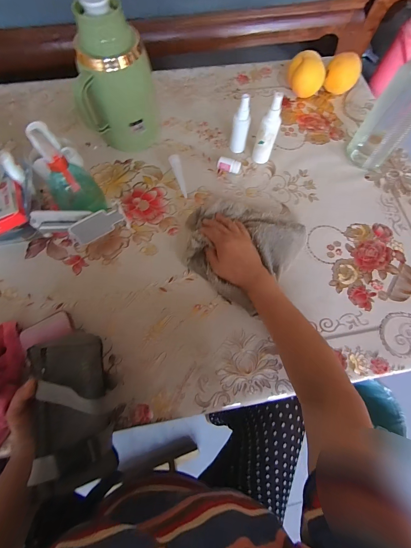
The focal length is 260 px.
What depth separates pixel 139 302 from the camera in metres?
0.452

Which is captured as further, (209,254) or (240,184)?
(240,184)

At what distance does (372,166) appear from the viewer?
1.863 feet

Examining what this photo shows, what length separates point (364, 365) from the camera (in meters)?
0.427

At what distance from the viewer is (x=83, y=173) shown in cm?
44.0

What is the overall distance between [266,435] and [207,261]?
0.326m

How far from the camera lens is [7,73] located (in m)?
1.392

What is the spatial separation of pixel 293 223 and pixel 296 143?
0.232 m

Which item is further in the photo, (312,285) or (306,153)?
(306,153)

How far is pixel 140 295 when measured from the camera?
456 millimetres

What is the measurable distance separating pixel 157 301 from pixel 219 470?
34.5 cm

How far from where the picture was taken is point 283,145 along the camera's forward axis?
23.16 inches

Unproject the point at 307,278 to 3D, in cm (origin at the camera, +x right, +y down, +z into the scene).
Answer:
(18.9, 0.8, 47.3)

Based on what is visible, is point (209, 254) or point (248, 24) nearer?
point (209, 254)

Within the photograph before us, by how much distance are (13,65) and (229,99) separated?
1.463 m

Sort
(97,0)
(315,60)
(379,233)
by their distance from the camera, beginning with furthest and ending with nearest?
(315,60), (379,233), (97,0)

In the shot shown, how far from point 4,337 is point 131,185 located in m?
0.355

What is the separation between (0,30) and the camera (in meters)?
0.940

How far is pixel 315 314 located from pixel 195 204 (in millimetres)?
313

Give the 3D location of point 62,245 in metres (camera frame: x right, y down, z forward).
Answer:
(-0.273, -0.055, 0.486)

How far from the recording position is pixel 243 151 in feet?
1.883

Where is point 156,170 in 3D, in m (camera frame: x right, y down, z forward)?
(-0.106, -0.223, 0.552)

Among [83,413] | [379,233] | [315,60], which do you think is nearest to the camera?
[83,413]
